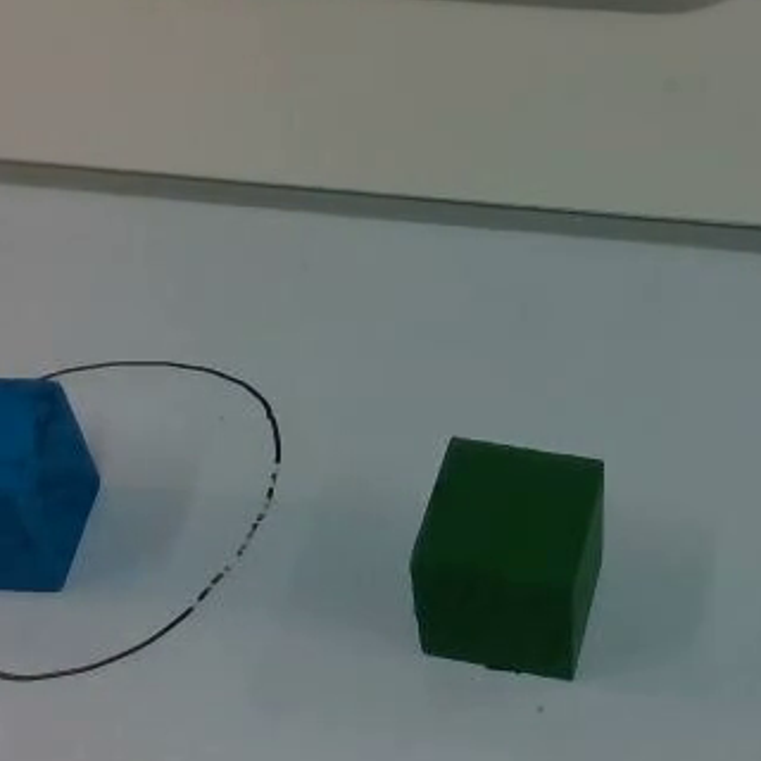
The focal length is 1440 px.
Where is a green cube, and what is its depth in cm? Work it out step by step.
Pixel: (512, 531)
Edge pixels: (489, 668), (523, 449)
Apparent span = √((523 - 489)² + (668 - 449)²) = 222 px
True span ≈ 6.7 cm
Distance = focal length × true span / apparent span = 1440 × 6.7 / 222 = 43.5 cm
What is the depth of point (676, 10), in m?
0.751
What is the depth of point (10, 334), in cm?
54.8
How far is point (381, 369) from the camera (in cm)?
53.1
